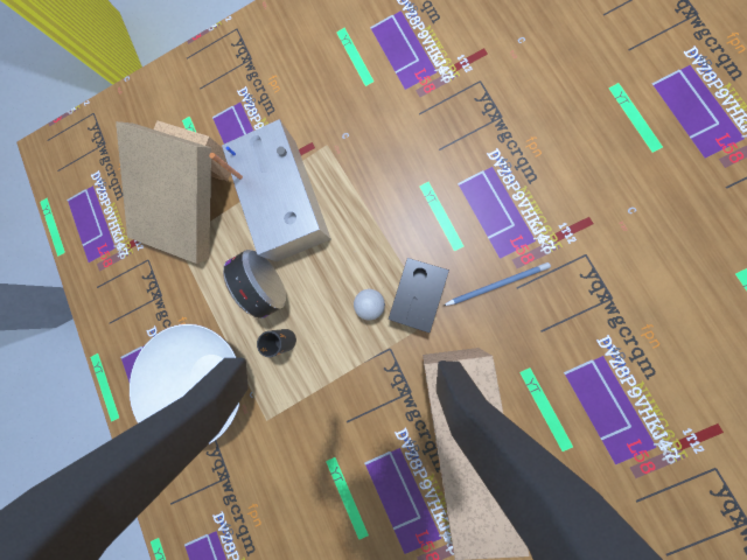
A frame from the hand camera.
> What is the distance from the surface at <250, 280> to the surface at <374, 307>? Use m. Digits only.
0.15
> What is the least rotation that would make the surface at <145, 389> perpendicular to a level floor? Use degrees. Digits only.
37
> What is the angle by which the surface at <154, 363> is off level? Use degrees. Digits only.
51
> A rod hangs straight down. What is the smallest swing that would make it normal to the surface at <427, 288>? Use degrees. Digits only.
0
